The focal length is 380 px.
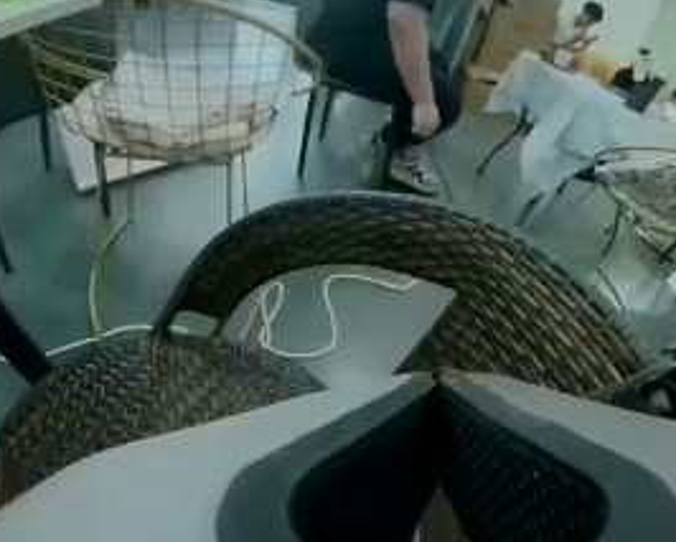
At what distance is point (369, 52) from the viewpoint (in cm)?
106.9

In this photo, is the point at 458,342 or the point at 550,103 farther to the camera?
the point at 550,103

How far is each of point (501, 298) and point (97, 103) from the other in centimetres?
72.5

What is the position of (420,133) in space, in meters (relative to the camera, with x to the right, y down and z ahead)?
(0.232, -0.395, 1.043)

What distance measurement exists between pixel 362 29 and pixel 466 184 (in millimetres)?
927

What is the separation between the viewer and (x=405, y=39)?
87.6 cm

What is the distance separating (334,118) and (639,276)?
166.5 centimetres

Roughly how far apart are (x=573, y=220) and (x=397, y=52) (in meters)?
1.302

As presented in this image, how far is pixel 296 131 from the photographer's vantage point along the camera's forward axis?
1.685 m

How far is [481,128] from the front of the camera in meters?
2.256

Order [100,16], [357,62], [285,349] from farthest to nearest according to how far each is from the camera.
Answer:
[357,62] > [285,349] > [100,16]

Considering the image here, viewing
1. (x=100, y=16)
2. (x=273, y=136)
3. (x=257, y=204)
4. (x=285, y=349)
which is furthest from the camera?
(x=273, y=136)

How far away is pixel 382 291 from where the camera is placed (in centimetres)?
112.4

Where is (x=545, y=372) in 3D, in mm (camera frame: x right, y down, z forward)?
(150, 82, 264)

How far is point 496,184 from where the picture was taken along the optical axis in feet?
5.750

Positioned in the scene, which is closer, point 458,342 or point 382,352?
point 458,342

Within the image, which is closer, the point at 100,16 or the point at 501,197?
the point at 100,16

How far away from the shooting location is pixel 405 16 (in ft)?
2.755

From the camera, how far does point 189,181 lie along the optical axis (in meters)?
1.296

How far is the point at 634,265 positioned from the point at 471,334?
1647 millimetres

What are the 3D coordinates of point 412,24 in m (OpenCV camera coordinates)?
(0.175, -0.636, 0.849)

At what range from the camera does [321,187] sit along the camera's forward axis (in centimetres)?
143.0

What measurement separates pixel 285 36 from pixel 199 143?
252mm
